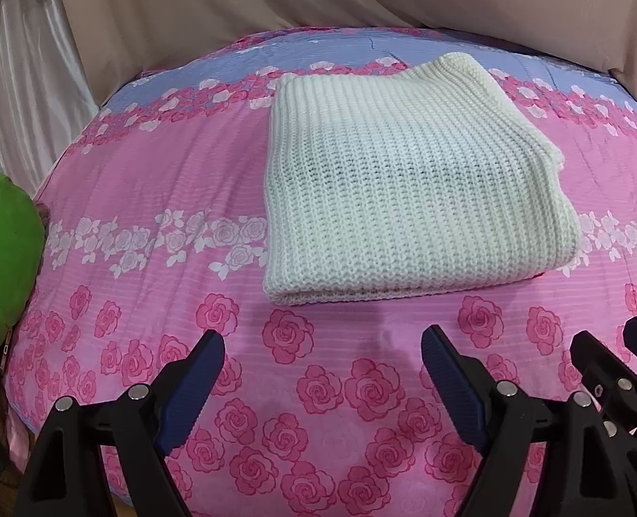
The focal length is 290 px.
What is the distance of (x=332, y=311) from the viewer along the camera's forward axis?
19.7cm

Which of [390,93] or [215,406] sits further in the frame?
[390,93]

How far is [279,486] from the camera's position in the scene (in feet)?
0.465

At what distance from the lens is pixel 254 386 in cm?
18.0

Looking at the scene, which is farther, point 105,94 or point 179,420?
point 105,94

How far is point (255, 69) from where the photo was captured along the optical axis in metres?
0.404

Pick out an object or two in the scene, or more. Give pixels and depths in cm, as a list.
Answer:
- pink rose-print bedcover (155, 177): 29.7 cm
- white knitted sweater (411, 183): 17.6 cm

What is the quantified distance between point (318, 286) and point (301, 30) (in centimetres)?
62.8

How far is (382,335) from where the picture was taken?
0.606 ft

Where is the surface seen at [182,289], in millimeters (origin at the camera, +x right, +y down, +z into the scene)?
(-110, 26, 219)

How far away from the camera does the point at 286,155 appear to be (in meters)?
0.198

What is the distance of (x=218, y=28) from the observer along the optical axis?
0.487m

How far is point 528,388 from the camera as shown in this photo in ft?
0.484

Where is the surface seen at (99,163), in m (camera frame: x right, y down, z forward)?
(-0.342, -0.144, 0.346)

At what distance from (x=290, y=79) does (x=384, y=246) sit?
205mm

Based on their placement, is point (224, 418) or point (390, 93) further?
point (390, 93)

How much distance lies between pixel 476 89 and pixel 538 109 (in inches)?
7.97

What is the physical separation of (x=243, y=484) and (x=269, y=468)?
0.072ft
